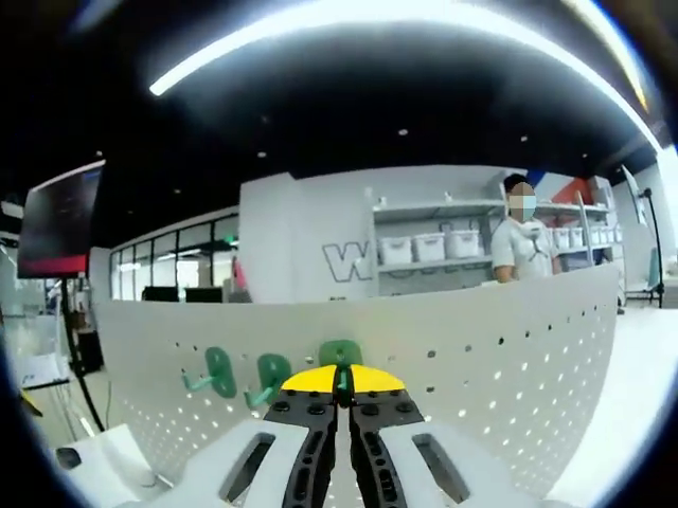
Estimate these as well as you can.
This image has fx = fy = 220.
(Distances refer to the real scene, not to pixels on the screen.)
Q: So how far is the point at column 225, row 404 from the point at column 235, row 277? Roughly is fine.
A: 2.7 m.
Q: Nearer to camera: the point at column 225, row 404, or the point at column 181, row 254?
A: The point at column 225, row 404.
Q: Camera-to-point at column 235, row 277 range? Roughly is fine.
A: 2.5 m.
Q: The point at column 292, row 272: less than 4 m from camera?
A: Yep.
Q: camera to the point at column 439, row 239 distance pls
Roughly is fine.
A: 2.0 m.
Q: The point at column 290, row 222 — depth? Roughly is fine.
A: 2.8 m.
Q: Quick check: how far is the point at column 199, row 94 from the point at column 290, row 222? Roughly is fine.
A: 1.9 m.
